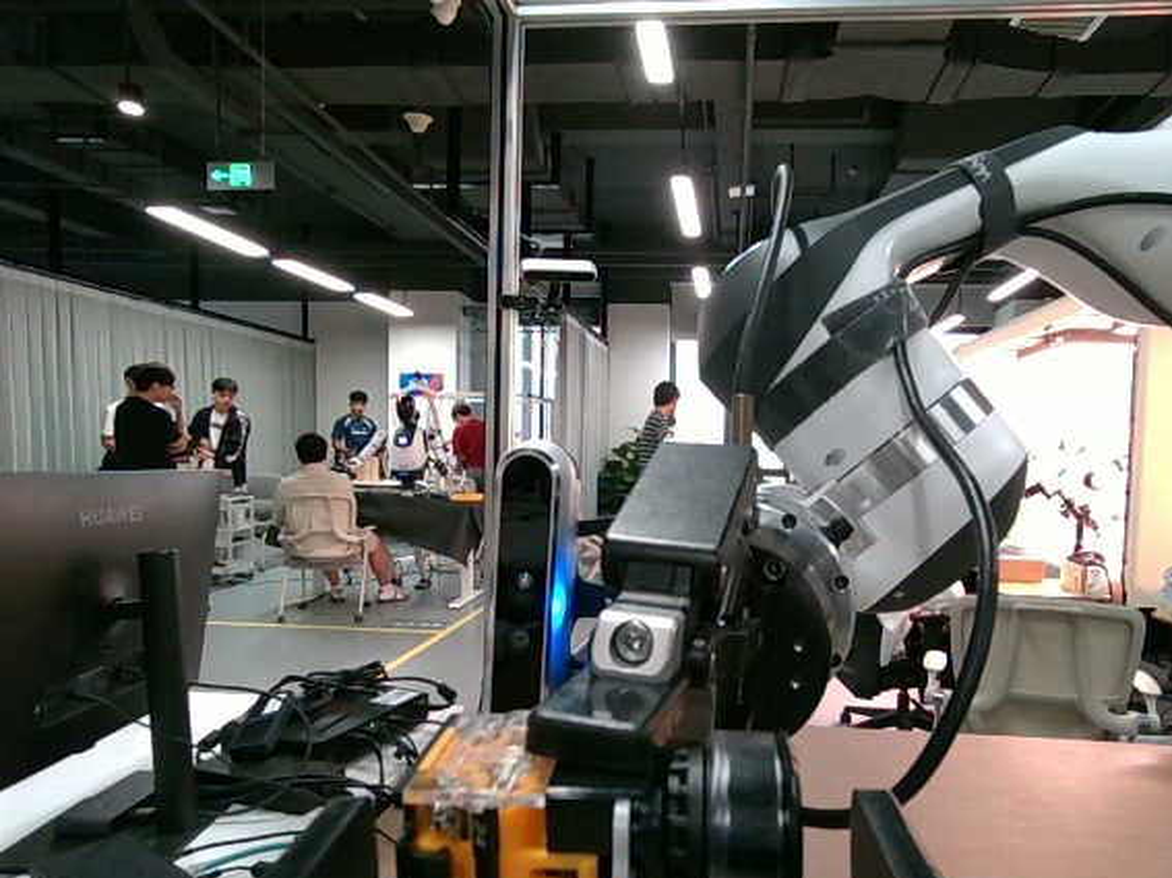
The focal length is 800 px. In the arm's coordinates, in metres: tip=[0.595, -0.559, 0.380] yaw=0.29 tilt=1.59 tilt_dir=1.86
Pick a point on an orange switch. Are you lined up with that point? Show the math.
Orange switch: pixel (505, 837)
Where the gripper would land if lowered vertically: (617, 847)
Error right in the image: about -0.023 m
Error up in the image: about 0.001 m
Image right, in the arm's axes = (cos(yaw), sin(yaw)) = (cos(0.29), sin(0.29)) = (0.958, 0.286)
Image up, in the arm's axes = (-sin(yaw), cos(yaw)) = (-0.286, 0.958)
Move = error right * image right + error up * image up = -0.023 * (0.958, 0.286) + 0.001 * (-0.286, 0.958) = (-0.022, -0.006) m
Goal = tip + move = (0.595, -0.559) + (-0.022, -0.006) = (0.573, -0.565) m
Distance to move = sqrt((-0.022)^2 + (-0.006)^2) = 0.023 m
Lined up (within 0.02 m)? 0.023 >= 0.02, so no
